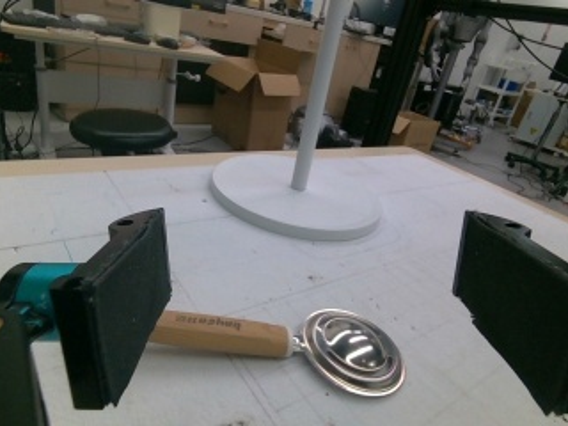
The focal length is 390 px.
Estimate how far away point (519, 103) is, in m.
4.305
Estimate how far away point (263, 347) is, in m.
0.238
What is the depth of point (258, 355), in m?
0.241
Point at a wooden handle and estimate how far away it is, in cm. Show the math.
Position in the image: (190, 331)
Endpoints: (219, 350), (223, 318)
Size in the image = sqrt((223 - 219)^2 + (350 - 318)^2) = 32 px
True size: about 1.9 cm
Distance from the camera = focal length * true size / size in the image = 390 * 1.9 / 32 = 23.2 cm
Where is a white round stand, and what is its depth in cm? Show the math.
Position in the image: (331, 212)
Endpoints: (213, 174), (376, 223)
Size in the image = sqrt((376 - 213)^2 + (223 - 174)^2) = 170 px
True size: about 19.8 cm
Distance from the camera = focal length * true size / size in the image = 390 * 19.8 / 170 = 45.4 cm
